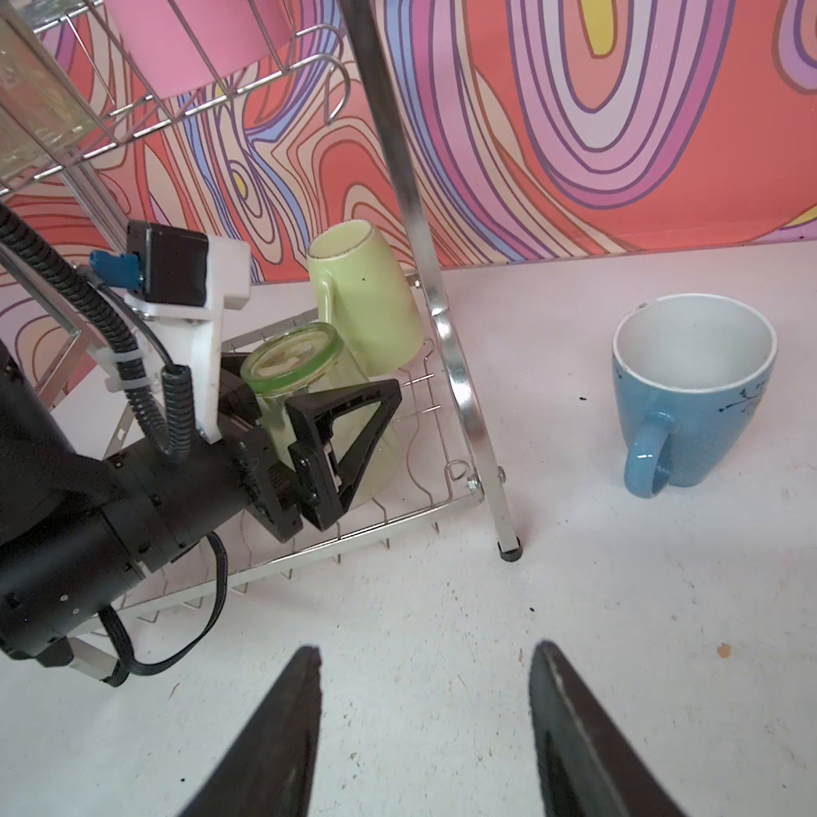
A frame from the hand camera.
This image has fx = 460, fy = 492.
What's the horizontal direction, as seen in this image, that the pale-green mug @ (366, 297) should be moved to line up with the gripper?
right

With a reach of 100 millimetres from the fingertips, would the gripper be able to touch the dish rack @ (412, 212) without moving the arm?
no

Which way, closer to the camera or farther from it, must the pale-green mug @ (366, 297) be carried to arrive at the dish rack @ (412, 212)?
closer

